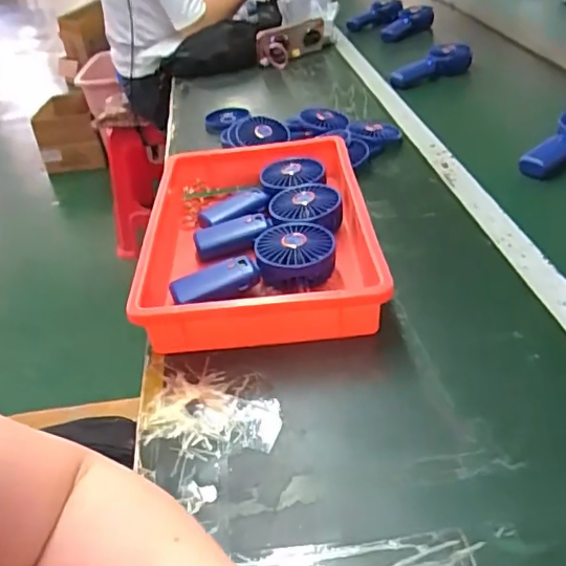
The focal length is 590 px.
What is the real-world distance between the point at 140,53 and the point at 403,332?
1449 millimetres

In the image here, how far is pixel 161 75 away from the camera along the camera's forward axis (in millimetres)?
1532

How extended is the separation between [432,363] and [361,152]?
1.516 ft

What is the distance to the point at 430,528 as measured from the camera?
0.407 metres

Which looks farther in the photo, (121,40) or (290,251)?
(121,40)

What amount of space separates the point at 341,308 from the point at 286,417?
110 mm

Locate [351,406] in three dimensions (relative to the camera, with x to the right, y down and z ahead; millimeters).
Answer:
(59, 105, 506)

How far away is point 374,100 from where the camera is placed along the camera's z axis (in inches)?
47.77

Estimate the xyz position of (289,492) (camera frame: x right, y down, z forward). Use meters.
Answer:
(0.005, 0.155, 0.439)

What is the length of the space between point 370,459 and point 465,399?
0.100 m

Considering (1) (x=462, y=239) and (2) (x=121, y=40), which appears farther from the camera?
(2) (x=121, y=40)

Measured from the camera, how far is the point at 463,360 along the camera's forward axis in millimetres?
534

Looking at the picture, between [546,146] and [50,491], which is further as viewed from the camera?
[546,146]

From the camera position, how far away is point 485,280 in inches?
25.33

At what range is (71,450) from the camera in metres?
0.344

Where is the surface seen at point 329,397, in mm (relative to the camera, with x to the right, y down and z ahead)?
(41, 101, 519)

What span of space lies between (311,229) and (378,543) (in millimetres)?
358

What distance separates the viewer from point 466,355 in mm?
537

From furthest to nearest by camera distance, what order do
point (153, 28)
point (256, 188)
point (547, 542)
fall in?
point (153, 28) > point (256, 188) > point (547, 542)

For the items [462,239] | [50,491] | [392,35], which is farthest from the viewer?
[392,35]

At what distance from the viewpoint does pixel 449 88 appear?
1.264m

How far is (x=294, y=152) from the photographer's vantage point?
0.813 meters

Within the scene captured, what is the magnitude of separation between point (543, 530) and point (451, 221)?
0.433 meters
